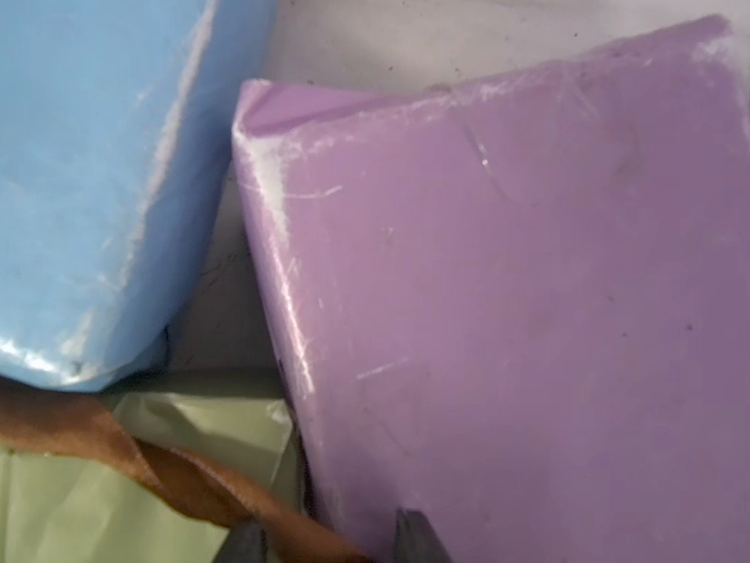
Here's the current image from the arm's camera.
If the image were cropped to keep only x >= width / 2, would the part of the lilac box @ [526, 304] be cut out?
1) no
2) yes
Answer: 1
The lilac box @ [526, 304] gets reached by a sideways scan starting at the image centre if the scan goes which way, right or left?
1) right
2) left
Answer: 1
